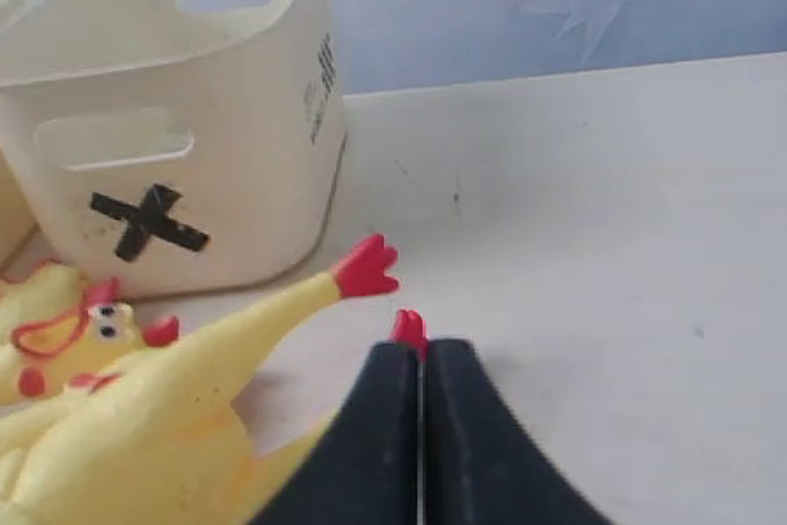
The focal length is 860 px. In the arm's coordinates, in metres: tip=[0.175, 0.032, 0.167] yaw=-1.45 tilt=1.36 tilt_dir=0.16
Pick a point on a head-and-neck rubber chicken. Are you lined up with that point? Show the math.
Head-and-neck rubber chicken: at (92, 517)
Going straight down, the gripper lands: below the picture
Offset right in the picture ≈ -0.119 m
Offset up in the picture ≈ 0.087 m
Picture right, in the arm's axes = (cos(yaw), sin(yaw)) = (cos(-1.45), sin(-1.45)) = (0.121, -0.993)
Picture up, in the arm's axes = (-sin(yaw), cos(yaw)) = (0.993, 0.121)
Move = offset right × picture right + offset up × picture up = -0.119 × (0.121, -0.993) + 0.087 × (0.993, 0.121) = (0.072, 0.129) m
Target = tip + move = (0.175, 0.032) + (0.072, 0.129) = (0.247, 0.161) m
Distance to move = √(0.072² + 0.129²) = 0.148 m
Lined up (within 0.02 m)? 0.148 ≥ 0.02, so no
